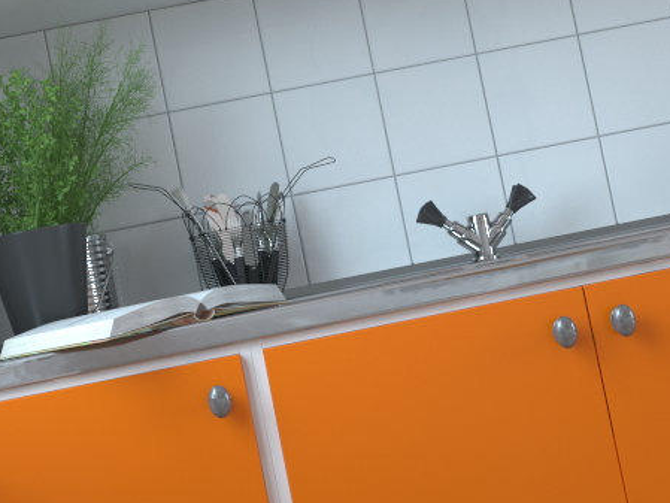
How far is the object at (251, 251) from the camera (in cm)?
224.6
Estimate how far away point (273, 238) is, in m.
2.20
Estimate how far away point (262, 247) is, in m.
2.22
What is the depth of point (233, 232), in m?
2.26
